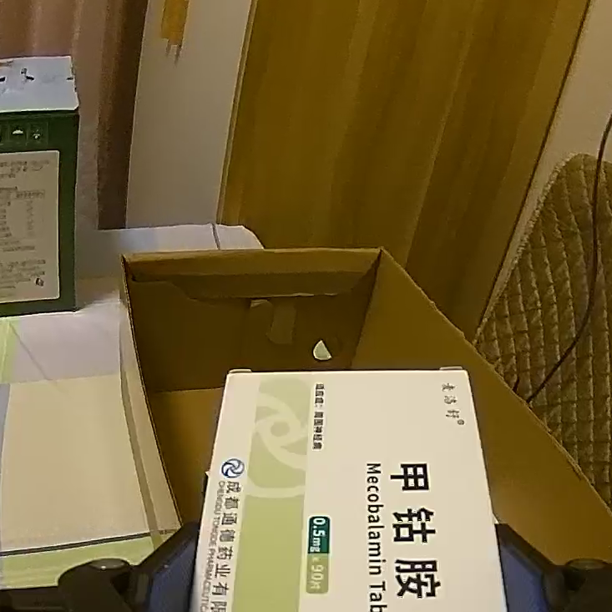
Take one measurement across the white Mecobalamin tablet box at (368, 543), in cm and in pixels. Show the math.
Actual size ≈ 6.6 cm
Opposite edges: (199, 542), (497, 545)
Size in pixels = √((497 - 199)² + (545 - 542)²) = 298 px
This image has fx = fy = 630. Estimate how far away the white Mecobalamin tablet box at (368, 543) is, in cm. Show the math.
Distance = focal length · actual size / size in pixels = 630 · 6.6 / 298 = 14.0 cm
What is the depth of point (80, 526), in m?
0.380
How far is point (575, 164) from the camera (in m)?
0.799
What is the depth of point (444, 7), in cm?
69.4
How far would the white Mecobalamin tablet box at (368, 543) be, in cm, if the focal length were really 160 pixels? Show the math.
Distance = focal length · actual size / size in pixels = 160 · 6.6 / 298 = 3.5 cm
